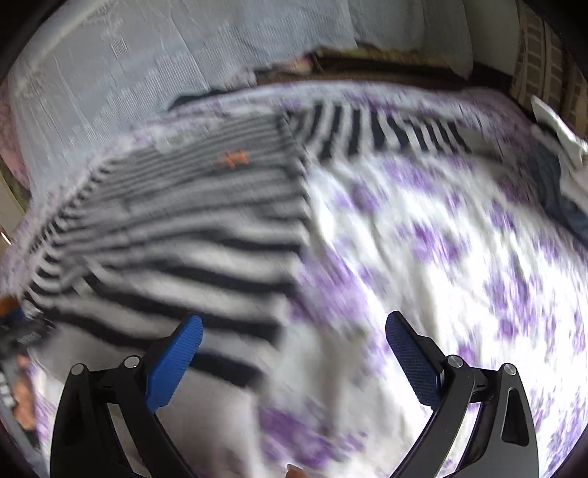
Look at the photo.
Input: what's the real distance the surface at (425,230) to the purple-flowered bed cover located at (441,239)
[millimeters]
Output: 15
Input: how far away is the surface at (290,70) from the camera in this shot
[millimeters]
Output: 493
